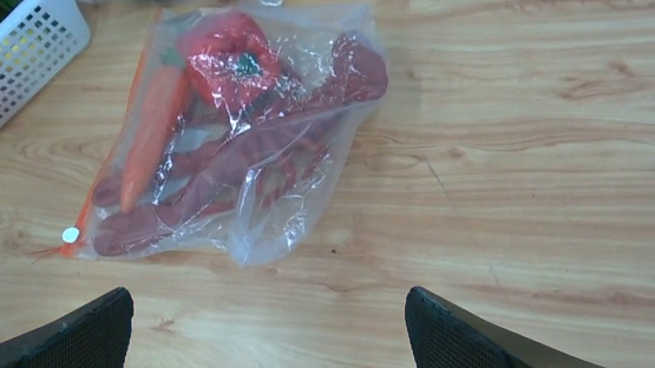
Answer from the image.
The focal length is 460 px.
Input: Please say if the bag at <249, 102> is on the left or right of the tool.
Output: left
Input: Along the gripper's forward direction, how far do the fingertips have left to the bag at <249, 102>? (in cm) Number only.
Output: 23.5
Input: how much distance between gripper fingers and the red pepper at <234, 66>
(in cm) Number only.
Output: 26.1
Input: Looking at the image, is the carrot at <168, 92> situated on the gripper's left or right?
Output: left
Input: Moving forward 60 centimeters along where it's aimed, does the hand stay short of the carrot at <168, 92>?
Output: nope
